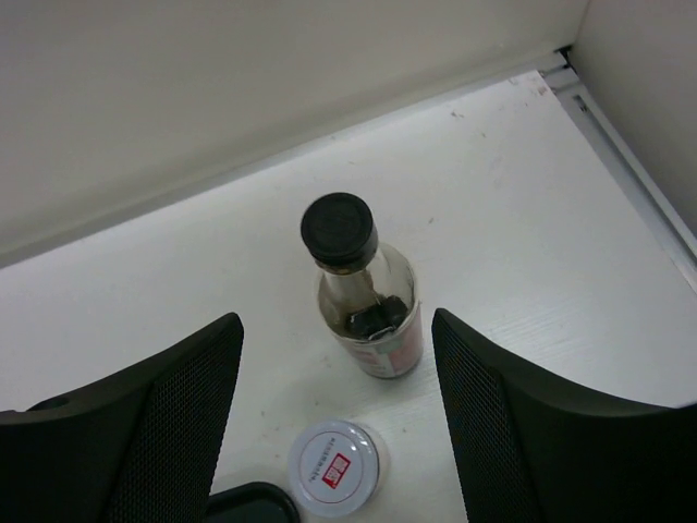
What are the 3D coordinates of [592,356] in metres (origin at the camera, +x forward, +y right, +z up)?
(0.373, 0.213, -0.080)

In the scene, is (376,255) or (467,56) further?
(467,56)

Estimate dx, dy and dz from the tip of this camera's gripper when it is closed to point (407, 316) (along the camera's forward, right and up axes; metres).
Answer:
(0.102, 0.039, -0.011)

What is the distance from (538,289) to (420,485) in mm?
206

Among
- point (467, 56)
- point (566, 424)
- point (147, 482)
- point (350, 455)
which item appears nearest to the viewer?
point (566, 424)

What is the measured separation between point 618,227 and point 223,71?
0.414m

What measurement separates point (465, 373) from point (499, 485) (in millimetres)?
28

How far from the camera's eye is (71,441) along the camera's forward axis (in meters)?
0.060

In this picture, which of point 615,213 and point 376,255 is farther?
point 615,213

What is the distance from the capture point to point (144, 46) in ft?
1.213

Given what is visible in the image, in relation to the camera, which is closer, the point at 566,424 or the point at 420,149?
the point at 566,424

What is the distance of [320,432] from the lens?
0.296 meters

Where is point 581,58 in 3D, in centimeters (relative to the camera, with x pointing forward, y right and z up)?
(51.7, 28.2, 25.3)

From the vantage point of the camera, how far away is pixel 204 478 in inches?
4.35

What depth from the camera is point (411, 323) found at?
0.846 feet

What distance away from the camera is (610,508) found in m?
0.053

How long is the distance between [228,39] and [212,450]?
1.250 ft

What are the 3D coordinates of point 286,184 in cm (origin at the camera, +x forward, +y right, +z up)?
(49.9, -7.4, 9.4)

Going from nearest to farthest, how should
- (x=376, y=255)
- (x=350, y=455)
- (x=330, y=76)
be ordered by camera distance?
(x=376, y=255), (x=350, y=455), (x=330, y=76)

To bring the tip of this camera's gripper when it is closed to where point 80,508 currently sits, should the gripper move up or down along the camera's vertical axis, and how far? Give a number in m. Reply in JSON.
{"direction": "down", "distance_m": 0.018}

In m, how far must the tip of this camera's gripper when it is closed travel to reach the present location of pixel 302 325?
0.286

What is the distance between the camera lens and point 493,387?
86 mm

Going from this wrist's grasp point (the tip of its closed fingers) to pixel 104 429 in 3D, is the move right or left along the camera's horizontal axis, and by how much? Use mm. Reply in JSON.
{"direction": "left", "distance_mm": 34}

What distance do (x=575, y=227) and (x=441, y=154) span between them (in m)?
0.160

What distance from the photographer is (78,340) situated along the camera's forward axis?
1.525ft

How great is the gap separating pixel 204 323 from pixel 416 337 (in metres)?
0.244

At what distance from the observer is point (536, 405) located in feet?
0.226
